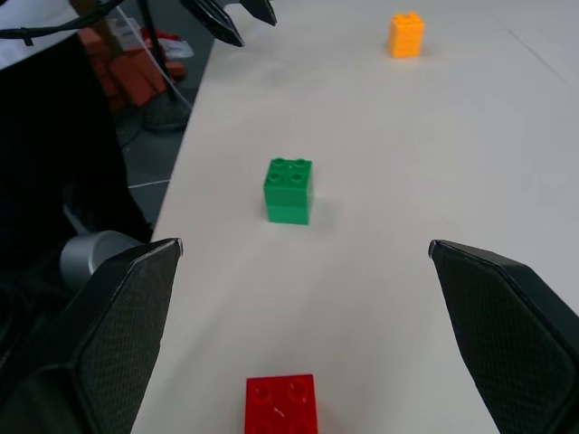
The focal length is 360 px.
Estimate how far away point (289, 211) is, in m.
0.253
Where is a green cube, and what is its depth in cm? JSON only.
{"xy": [288, 185], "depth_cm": 24.0}
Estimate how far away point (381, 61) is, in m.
0.425
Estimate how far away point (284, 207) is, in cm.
25.2
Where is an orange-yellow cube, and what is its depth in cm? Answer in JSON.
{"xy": [407, 27], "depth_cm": 40.4}
